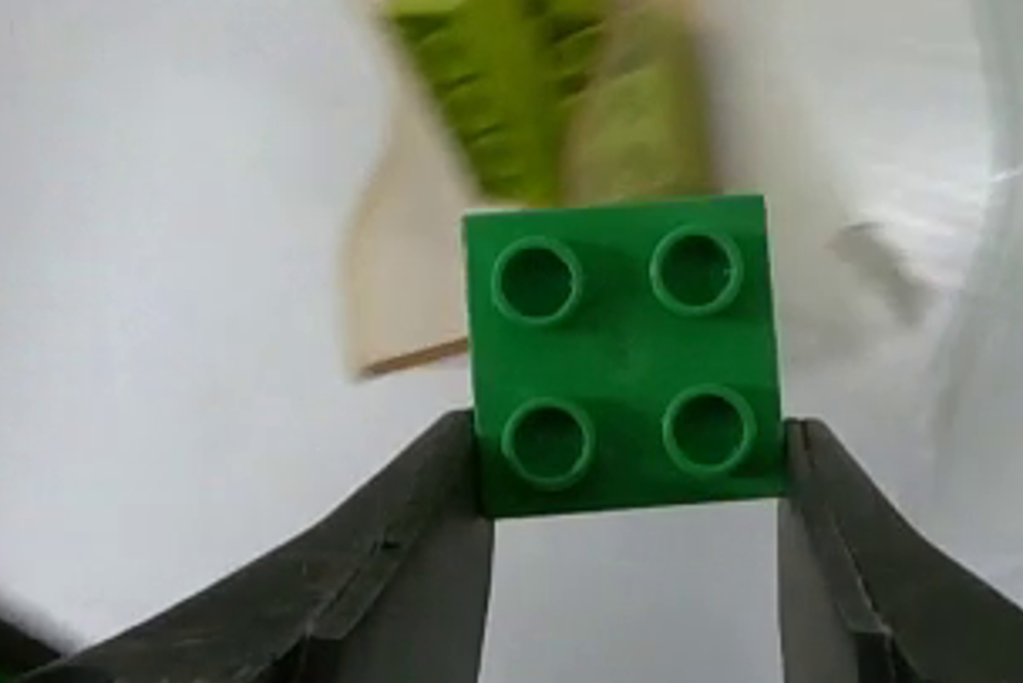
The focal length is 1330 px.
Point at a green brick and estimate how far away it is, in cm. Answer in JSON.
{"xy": [624, 321], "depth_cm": 14.3}
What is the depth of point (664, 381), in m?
0.142
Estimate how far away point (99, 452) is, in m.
0.522
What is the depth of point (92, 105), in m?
0.545
